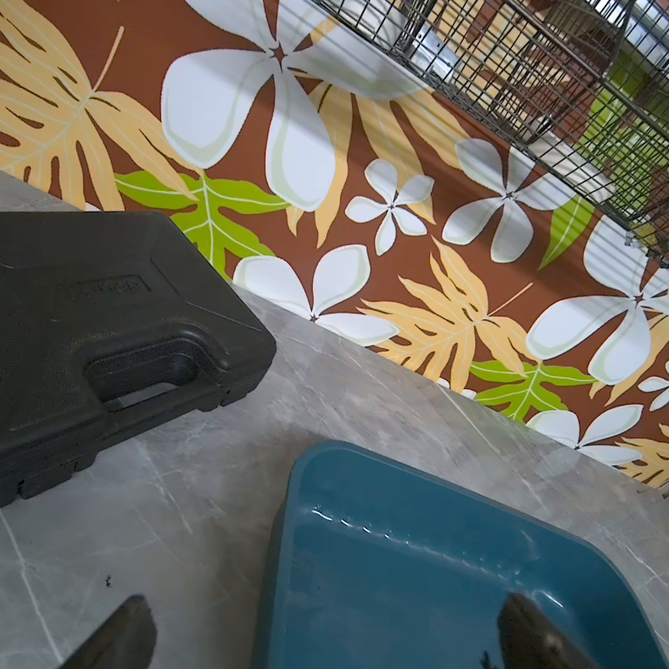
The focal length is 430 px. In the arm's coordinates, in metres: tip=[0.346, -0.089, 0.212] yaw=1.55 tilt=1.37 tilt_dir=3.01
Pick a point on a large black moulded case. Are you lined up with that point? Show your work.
Large black moulded case: at (32, 320)
Where the gripper would land if lowered vertically: below the picture
Error right in the picture ~ -0.136 m
Error up in the picture ~ 0.186 m
Picture right, in the arm's axes = (cos(yaw), sin(yaw)) = (cos(1.55), sin(1.55)) = (0.021, 1.000)
Picture up, in the arm's axes = (-sin(yaw), cos(yaw)) = (-1.000, 0.021)
Move = error right * picture right + error up * picture up = -0.136 * (0.021, 1.000) + 0.186 * (-1.000, 0.021) = (-0.189, -0.132) m
New position = tip + move = (0.346, -0.089) + (-0.189, -0.132) = (0.157, -0.221) m
Length of the move = sqrt((-0.189)**2 + (-0.132)**2) = 0.231 m
Lined up (within 0.02 m)? 0.231 >= 0.02, so no
